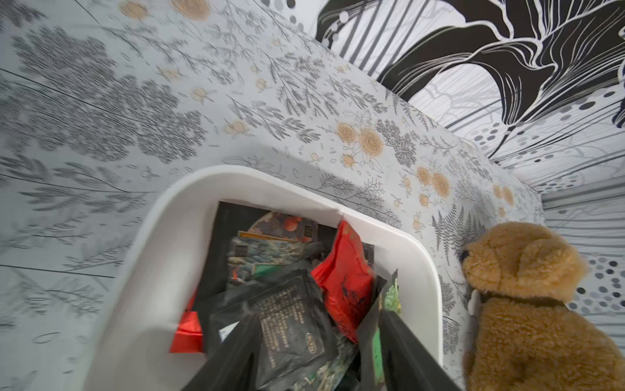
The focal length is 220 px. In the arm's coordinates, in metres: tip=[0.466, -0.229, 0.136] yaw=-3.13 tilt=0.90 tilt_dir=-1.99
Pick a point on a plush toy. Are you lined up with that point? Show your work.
Plush toy: at (541, 349)
Where the gripper would land, going straight down: (266, 303)
Gap right in the image ~ 0.306 m
Gap up in the image ~ -0.058 m
Image right, in the arm's axes = (cos(yaw), sin(yaw)) = (cos(-3.13), sin(-3.13)) = (-1.000, -0.012)
Image up, in the arm's axes = (-sin(yaw), cos(yaw)) = (0.012, -1.000)
Move = gap right * image right + gap up * image up = 0.306 * (-1.000, -0.012) + (-0.058) * (0.012, -1.000) = (-0.307, 0.054) m
Target = tip + move = (0.466, -0.229) + (-0.307, 0.054) = (0.159, -0.175) m
Length of the move = sqrt((-0.307)**2 + 0.054**2) = 0.312 m
Lined up (within 0.02 m)? 0.312 >= 0.02, so no
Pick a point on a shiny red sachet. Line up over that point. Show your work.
Shiny red sachet: at (343, 276)
Where the gripper would land, going straight down: (266, 303)
Gap right in the image ~ 0.048 m
Gap up in the image ~ 0.017 m
Image right, in the arm's axes = (cos(yaw), sin(yaw)) = (cos(-3.13), sin(-3.13)) = (-1.000, -0.012)
Image up, in the arm's axes = (-sin(yaw), cos(yaw)) = (0.012, -1.000)
Move = gap right * image right + gap up * image up = 0.048 * (-1.000, -0.012) + 0.017 * (0.012, -1.000) = (-0.048, -0.018) m
Target = tip + move = (0.466, -0.229) + (-0.048, -0.018) = (0.418, -0.247) m
Length of the move = sqrt((-0.048)**2 + (-0.018)**2) = 0.051 m
Lined up before moving (within 0.02 m)? 0.051 >= 0.02, so no
